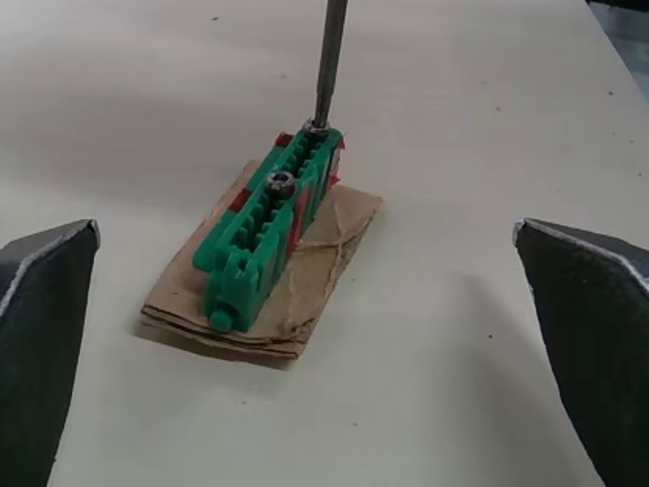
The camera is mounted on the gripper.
Is it the case that the point at column 543, row 124 is closer to the camera than the small green block seen at column 264, row 230?
A) No B) Yes
A) No
Tell me the distance between the point at column 583, row 359 and the small green block seen at column 264, row 230.
A) 5.1cm B) 31.8cm C) 17.2cm D) 9.3cm
A) 5.1cm
Who's closer to the camera, the point at column 408, row 177 or the point at column 583, row 359?
A) the point at column 583, row 359 B) the point at column 408, row 177
A) the point at column 583, row 359
What depth does the camera see the point at column 494, row 190 at?
A) 13.9cm B) 44.5cm C) 30.2cm D) 20.5cm
A) 13.9cm
Let me know the depth of the point at column 580, row 235.
A) 4.4cm B) 9.3cm
B) 9.3cm
